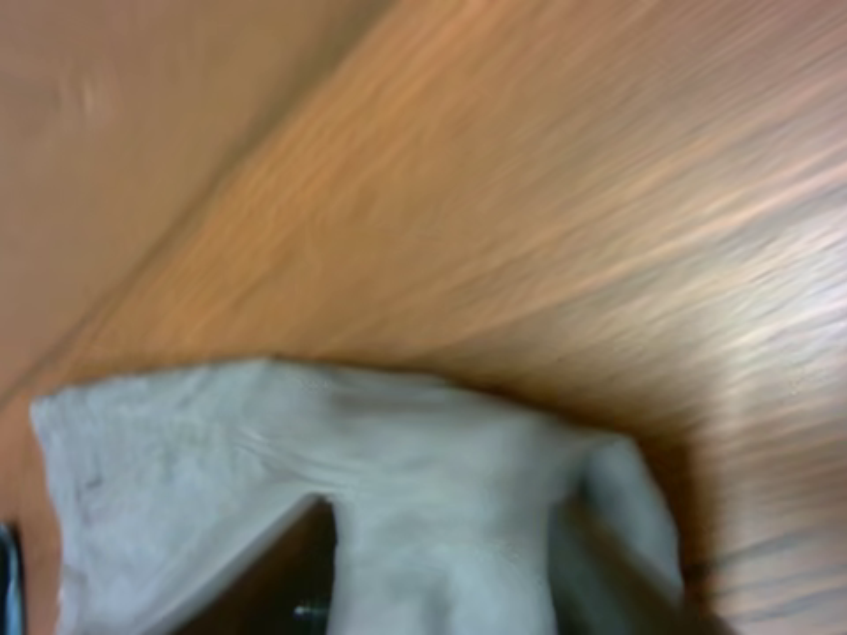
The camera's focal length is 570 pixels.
<question>If I wanted my jaws lined up with the grey fabric at 194,450, how far would I slide sideways in millimeters? Format: JSON Use signs: + is right.</question>
<answer>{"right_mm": -154}</answer>
<question>Along the approach vector, what's the offset from the TCP to the grey fabric at 194,450 in millimeters? Format: JSON</question>
<answer>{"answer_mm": 216}</answer>
